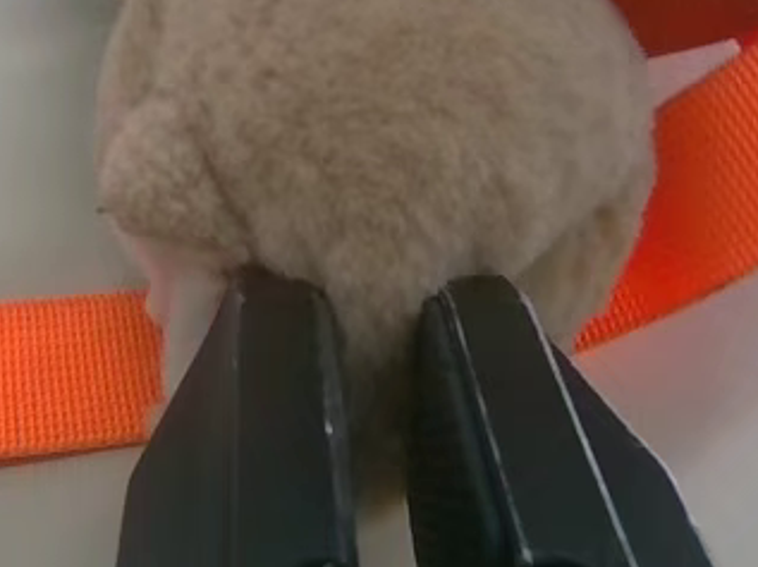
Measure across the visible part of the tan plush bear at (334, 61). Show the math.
True size ≈ 5.9 cm
Edge pixels: (101, 68), (641, 54)
Size in pixels = √((641 − 101)² + (68 − 54)²) = 540 px
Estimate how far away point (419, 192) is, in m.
0.079
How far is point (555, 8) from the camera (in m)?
0.094
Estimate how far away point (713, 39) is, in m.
0.130
